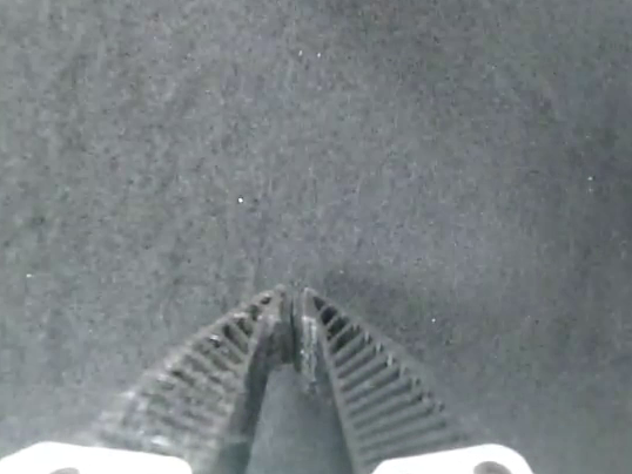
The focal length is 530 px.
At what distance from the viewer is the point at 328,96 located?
0.143 metres

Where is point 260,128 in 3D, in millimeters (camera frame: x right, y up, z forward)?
(-15, 29, 141)

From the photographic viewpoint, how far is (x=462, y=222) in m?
0.143

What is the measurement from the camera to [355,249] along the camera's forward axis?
5.55 inches

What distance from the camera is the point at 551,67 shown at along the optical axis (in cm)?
14.5

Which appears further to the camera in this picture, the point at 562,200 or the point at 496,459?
the point at 562,200

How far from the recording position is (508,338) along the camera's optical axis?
14.2cm

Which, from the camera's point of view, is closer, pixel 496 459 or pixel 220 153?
pixel 496 459

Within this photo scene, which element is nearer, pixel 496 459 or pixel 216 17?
pixel 496 459

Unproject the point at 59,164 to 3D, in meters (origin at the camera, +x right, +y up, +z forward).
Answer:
(-0.066, 0.019, 0.138)

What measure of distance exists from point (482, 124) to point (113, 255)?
0.340 ft

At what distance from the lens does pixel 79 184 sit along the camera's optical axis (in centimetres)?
13.8

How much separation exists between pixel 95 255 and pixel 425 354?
0.089 m

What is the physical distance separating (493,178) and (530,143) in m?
0.014

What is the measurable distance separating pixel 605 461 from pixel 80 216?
150mm

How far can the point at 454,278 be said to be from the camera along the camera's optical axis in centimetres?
14.2

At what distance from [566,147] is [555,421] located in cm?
7.3

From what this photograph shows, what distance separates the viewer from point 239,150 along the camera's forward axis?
0.461 feet

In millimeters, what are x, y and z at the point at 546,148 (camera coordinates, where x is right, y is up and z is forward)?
(63, 24, 145)

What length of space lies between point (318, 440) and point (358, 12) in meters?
0.113

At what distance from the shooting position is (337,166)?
14.2 centimetres
